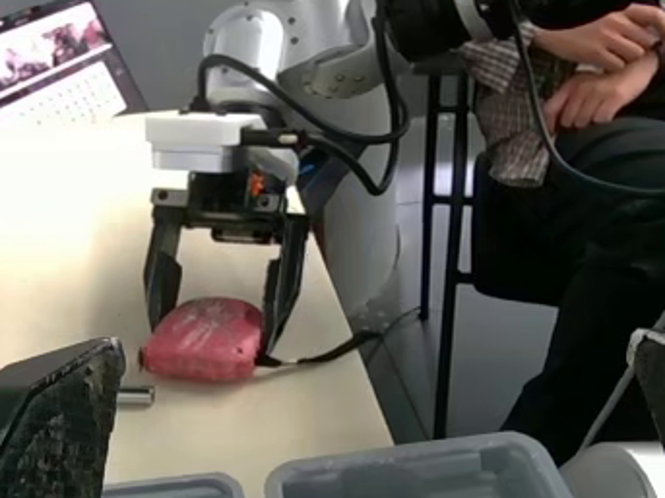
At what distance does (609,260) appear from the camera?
0.840 meters

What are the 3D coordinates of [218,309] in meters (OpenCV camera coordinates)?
(-0.061, 0.033, 0.408)

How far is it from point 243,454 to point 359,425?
5.5 centimetres

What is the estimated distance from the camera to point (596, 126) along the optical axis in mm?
921

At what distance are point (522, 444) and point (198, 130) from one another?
0.677ft

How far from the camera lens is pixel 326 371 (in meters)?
0.384

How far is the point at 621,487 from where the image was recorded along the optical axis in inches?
14.60

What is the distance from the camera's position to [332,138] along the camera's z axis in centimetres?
43.4

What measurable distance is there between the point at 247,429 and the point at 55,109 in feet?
2.533

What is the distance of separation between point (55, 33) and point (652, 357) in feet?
3.447

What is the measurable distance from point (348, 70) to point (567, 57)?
0.598 metres

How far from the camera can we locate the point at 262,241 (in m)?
0.417

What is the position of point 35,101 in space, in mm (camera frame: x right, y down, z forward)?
(-380, -188, 977)

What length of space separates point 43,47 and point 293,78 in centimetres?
69.1

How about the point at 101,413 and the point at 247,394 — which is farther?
the point at 247,394

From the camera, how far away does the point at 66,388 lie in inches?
3.22

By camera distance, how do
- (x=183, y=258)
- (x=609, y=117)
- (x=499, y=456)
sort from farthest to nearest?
(x=609, y=117)
(x=183, y=258)
(x=499, y=456)

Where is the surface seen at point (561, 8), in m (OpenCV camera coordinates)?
(0.107, -0.112, 0.366)

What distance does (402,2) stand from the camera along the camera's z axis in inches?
16.23

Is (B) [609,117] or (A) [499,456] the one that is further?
(B) [609,117]

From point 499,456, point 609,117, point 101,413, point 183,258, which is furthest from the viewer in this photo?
point 609,117

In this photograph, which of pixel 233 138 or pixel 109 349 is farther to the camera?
pixel 233 138

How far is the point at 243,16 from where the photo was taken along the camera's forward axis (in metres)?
0.437
